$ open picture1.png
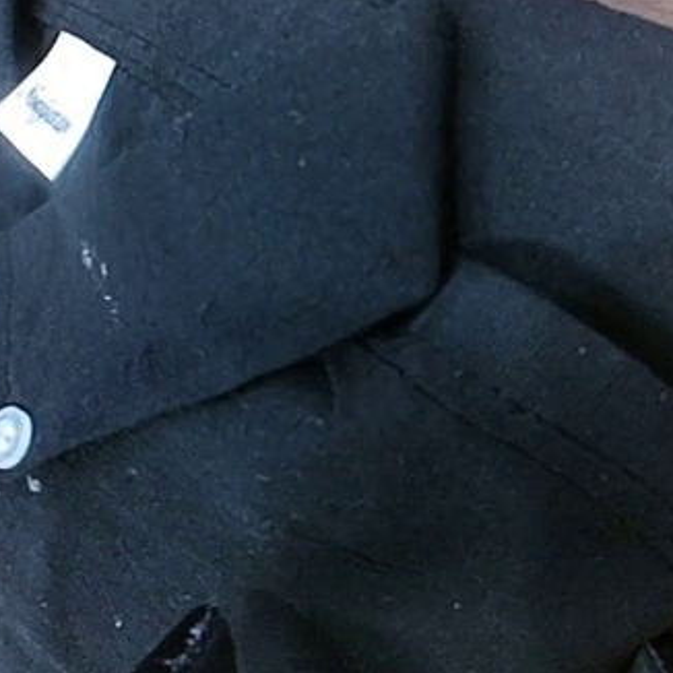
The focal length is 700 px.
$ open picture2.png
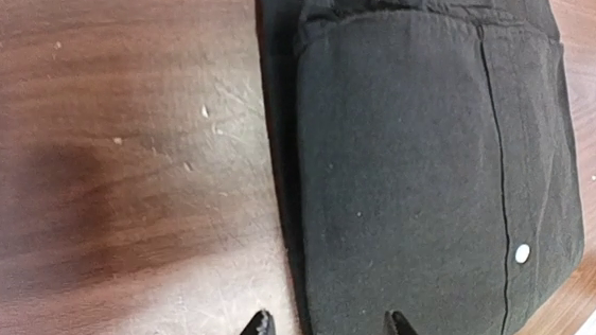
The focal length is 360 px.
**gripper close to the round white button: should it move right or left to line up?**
right

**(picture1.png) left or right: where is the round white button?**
left

